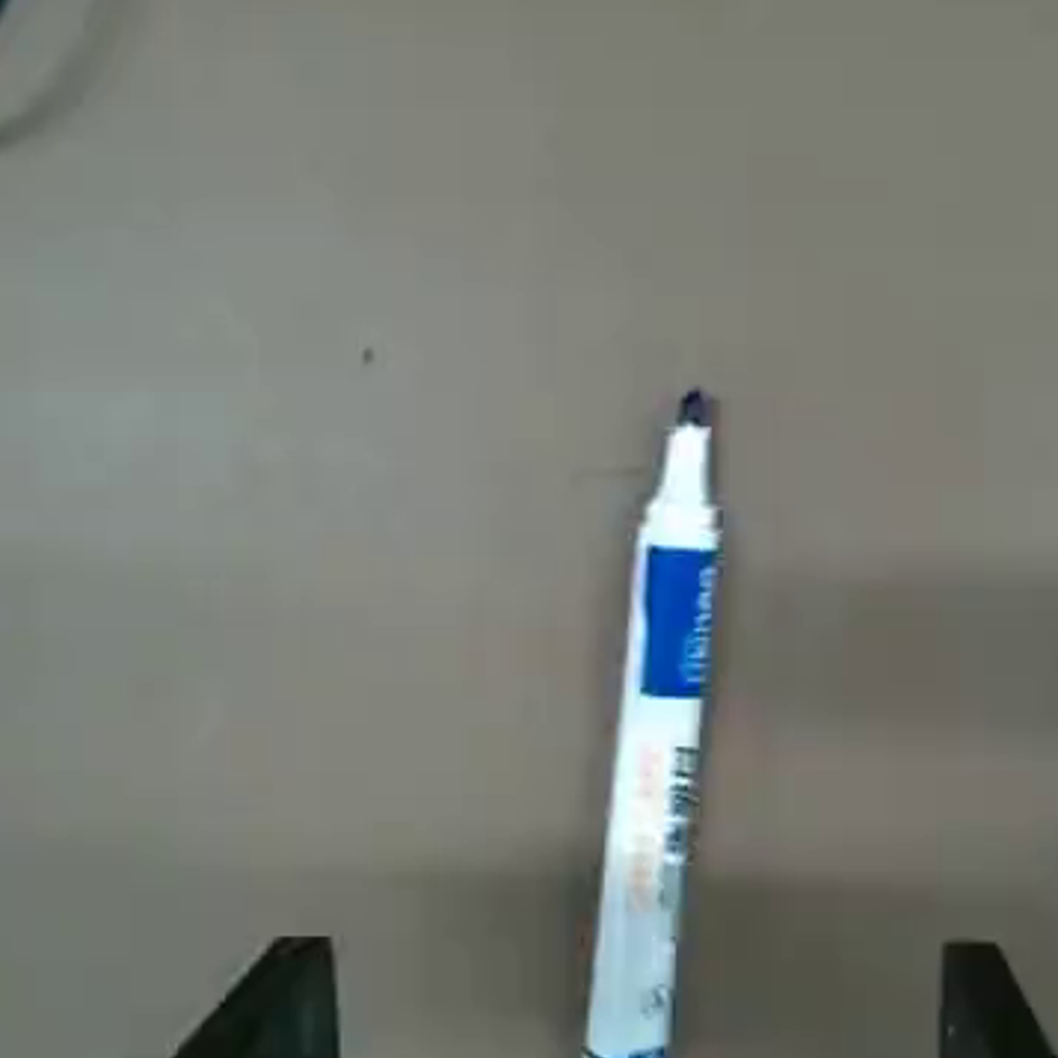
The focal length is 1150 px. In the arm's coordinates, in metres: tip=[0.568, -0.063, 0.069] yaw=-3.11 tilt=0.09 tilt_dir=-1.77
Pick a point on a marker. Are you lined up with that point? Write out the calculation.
Marker: pixel (656, 763)
Spot straight below the gripper: (659, 850)
Error right in the image ≈ 0.000 m
Error up in the image ≈ 0.017 m
Image right, in the arm's axes = (cos(yaw), sin(yaw)) = (cos(-3.11), sin(-3.11)) = (-1.000, -0.032)
Image up, in the arm's axes = (-sin(yaw), cos(yaw)) = (0.032, -1.000)
Move = error right * image right + error up * image up = 0.000 * (-1.000, -0.032) + 0.017 * (0.032, -1.000) = (0.001, -0.017) m
New position = tip + move = (0.568, -0.063) + (0.001, -0.017) = (0.569, -0.080) m
Length of the move = sqrt(0.001^2 + (-0.017)^2) = 0.017 m
Lined up (within 0.02 m)? 0.017 < 0.02, so yes
